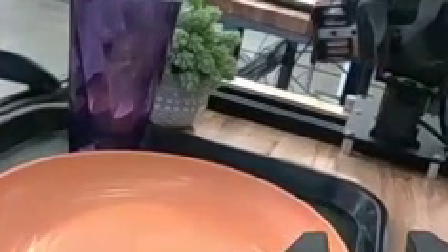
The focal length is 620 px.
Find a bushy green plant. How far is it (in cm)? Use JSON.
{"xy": [201, 62], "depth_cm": 63.3}
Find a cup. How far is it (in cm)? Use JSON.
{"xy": [124, 12], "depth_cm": 48.1}
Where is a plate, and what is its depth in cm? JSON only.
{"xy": [115, 241], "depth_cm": 43.7}
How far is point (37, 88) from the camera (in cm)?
64.3
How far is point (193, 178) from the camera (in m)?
0.516
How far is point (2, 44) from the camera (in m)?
3.598
